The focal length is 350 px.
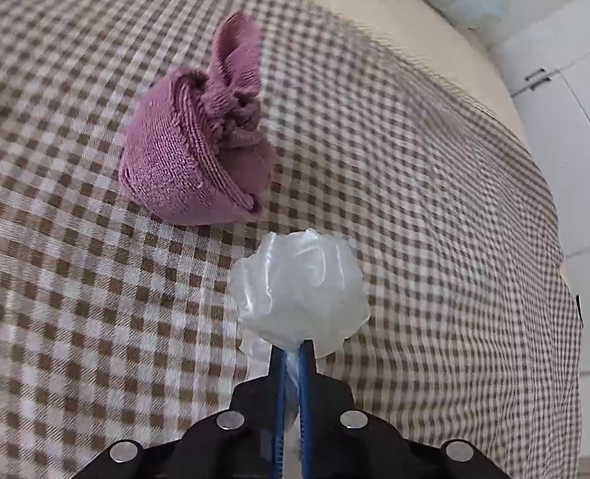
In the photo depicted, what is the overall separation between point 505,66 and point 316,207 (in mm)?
1824

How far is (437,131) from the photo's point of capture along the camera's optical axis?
1.228ft

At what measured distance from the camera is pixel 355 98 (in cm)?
29.1

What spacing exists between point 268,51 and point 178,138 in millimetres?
178

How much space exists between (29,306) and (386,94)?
1.132 ft

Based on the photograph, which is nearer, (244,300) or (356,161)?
(244,300)

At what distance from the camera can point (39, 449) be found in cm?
8.7

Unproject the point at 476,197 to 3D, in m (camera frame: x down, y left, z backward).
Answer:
(-0.055, -0.221, -0.378)

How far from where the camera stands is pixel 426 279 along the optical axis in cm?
25.8

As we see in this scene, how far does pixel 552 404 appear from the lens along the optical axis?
0.368m

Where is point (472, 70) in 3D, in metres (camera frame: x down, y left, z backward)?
(-0.405, -0.412, -0.662)

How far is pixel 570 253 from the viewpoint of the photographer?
3.163 ft

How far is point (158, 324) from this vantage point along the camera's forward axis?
13.8 centimetres

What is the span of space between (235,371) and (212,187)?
0.084 meters

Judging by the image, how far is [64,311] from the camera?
0.116 m

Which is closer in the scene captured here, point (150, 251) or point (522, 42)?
point (150, 251)

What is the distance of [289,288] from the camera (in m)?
0.116

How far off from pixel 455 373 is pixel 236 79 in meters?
0.259

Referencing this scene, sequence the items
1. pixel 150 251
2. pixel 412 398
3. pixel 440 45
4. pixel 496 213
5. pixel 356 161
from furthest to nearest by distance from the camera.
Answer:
pixel 440 45
pixel 496 213
pixel 356 161
pixel 412 398
pixel 150 251

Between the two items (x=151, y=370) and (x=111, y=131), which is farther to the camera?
(x=111, y=131)

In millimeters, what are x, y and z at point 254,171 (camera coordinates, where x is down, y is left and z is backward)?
(-30, 17, -149)

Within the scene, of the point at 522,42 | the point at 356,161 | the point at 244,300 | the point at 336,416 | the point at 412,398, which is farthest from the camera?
the point at 522,42

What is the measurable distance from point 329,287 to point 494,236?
349 mm
